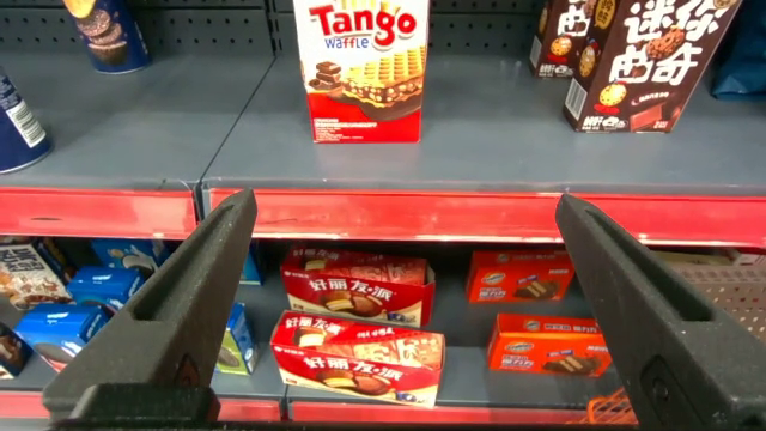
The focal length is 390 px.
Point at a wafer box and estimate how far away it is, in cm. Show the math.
Location: (364, 70)
Edges: (302, 71), (425, 71)
Size in pixels = 425 − 302 = 123 px
Actual size ≈ 9.1 cm
Depth = focal length × actual size ÷ size in pixels = 390 × 9.1 ÷ 123 = 28.9 cm
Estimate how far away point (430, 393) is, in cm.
49.7
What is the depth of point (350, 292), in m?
0.580
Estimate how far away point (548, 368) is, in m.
0.521
